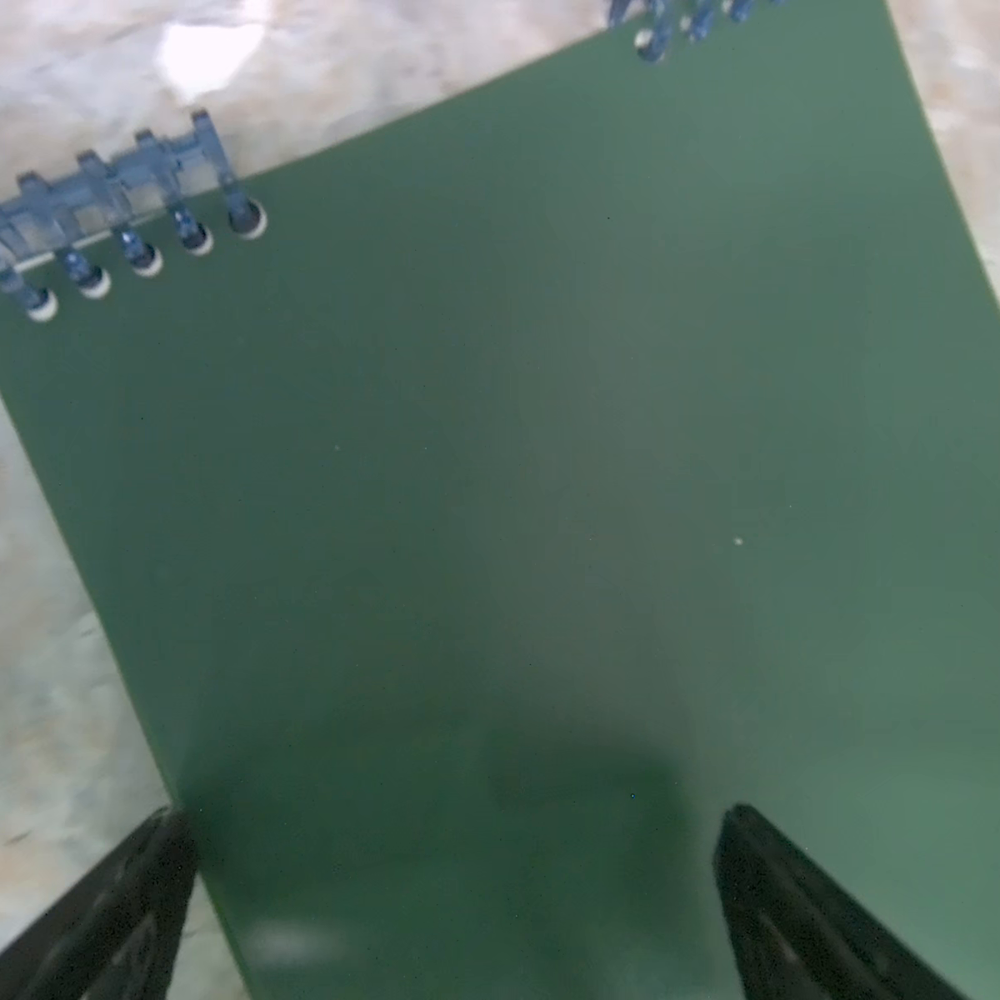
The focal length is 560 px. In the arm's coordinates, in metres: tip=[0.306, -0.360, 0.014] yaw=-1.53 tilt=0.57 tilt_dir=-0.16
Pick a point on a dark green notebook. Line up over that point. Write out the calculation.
Dark green notebook: pixel (567, 502)
Where the gripper would land: (449, 806)
Error right in the image: about 0.023 m
Error up in the image: about 0.053 m
Image right, in the arm's axes = (cos(yaw), sin(yaw)) = (cos(-1.53), sin(-1.53)) = (0.041, -0.999)
Image up, in the arm's axes = (-sin(yaw), cos(yaw)) = (0.999, 0.041)
Move = error right * image right + error up * image up = 0.023 * (0.041, -0.999) + 0.053 * (0.999, 0.041) = (0.054, -0.021) m
Target = tip + move = (0.306, -0.360) + (0.054, -0.021) = (0.360, -0.381) m
Distance to move = sqrt(0.054^2 + (-0.021)^2) = 0.058 m
Already lined up (within 0.02 m)? 0.058 >= 0.02, so no
